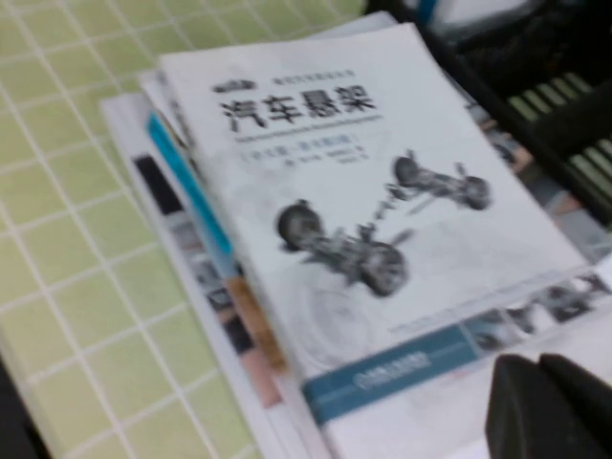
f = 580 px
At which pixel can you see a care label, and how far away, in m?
The camera can't see the care label from here.

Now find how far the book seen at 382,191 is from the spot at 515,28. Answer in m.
About 0.24 metres.

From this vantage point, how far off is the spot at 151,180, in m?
About 0.37 metres.

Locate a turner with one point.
This image doesn't seem to have a turner in it.

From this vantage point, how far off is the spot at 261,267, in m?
About 0.29 metres.

